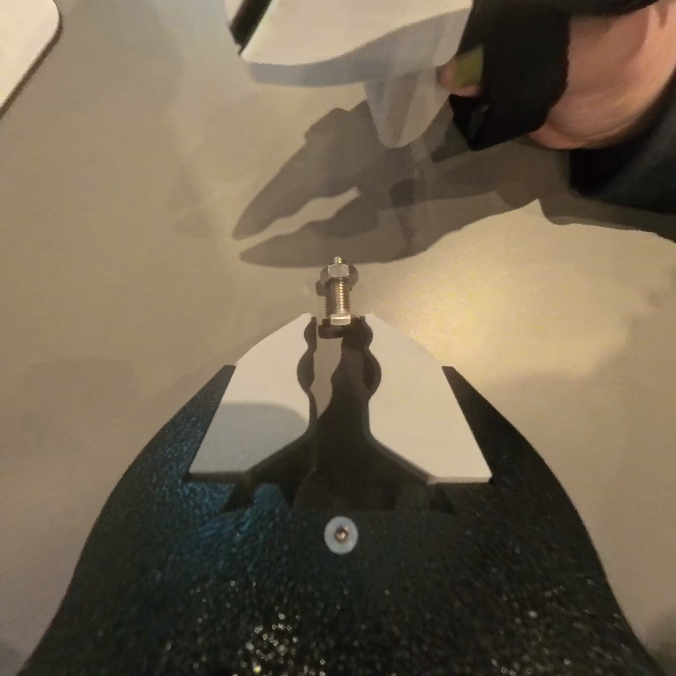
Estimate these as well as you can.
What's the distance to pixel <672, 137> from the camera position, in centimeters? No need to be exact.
12 cm

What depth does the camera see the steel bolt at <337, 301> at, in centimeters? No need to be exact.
14 cm

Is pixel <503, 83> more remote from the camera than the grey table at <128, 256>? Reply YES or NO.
NO

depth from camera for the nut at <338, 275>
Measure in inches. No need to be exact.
5 in

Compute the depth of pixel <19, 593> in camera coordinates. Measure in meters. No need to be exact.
0.13 m

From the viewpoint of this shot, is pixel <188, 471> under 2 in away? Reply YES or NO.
NO

